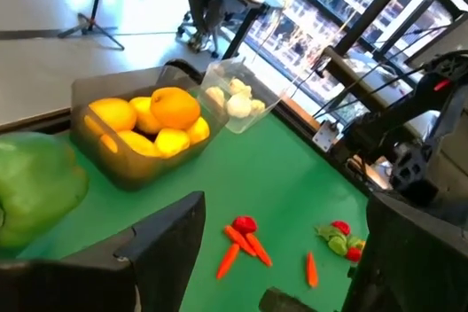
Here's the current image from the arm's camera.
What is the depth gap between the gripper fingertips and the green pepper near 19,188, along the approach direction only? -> 0.067 meters
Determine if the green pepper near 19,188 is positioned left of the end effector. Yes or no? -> yes
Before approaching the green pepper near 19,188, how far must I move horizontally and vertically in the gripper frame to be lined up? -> left by 0.165 meters, then down by 0.027 meters
